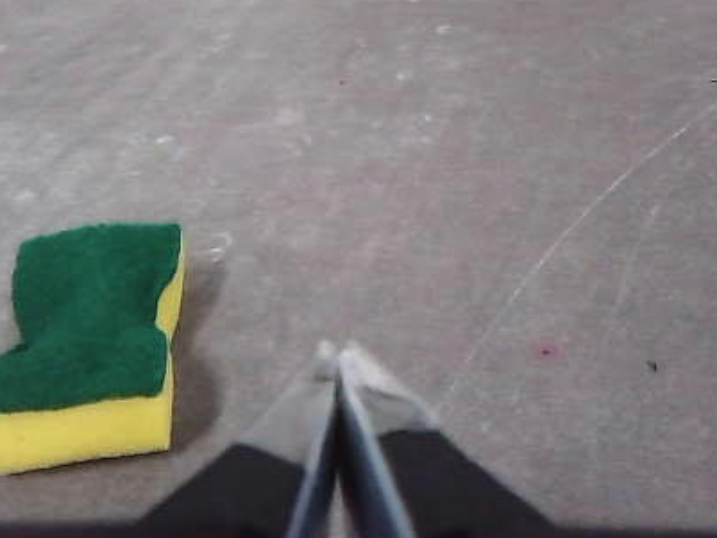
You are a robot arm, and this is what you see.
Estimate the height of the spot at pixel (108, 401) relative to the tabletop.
It's 3 centimetres up.

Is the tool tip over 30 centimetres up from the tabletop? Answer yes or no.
no

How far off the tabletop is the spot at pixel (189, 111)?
It's 0 centimetres up.

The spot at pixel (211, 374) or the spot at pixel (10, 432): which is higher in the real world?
It's the spot at pixel (10, 432).

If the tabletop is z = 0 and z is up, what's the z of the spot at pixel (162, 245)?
It's 3 centimetres up.

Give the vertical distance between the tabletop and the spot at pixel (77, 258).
It's 4 centimetres up.

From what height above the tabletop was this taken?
The camera is at 21 centimetres.

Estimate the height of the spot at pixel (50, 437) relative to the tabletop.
It's 2 centimetres up.

